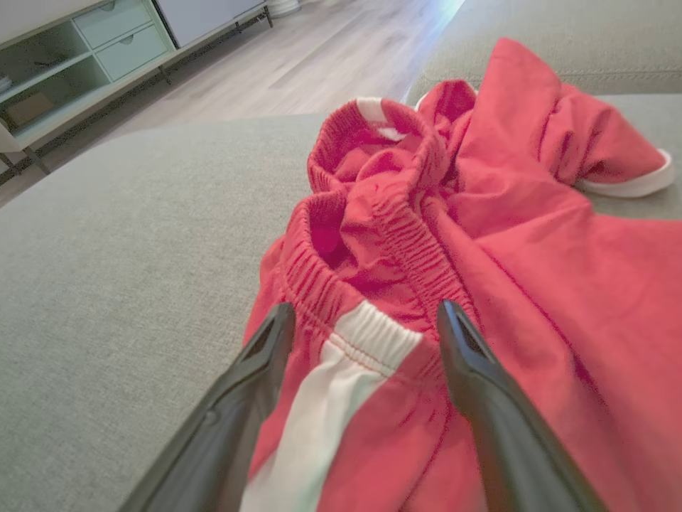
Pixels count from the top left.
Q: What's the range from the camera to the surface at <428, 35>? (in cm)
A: It's roughly 169.7 cm from the lens.
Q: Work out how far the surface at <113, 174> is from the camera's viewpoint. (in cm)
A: The surface at <113, 174> sits about 37.1 cm away.
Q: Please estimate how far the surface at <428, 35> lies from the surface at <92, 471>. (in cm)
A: About 199.0 cm, straight-line.
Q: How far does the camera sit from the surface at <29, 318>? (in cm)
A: About 22.4 cm from the camera.
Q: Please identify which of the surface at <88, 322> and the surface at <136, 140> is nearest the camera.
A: Going with the surface at <88, 322>.
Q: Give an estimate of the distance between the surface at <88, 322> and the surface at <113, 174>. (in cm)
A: Best guess: 22.4 cm.
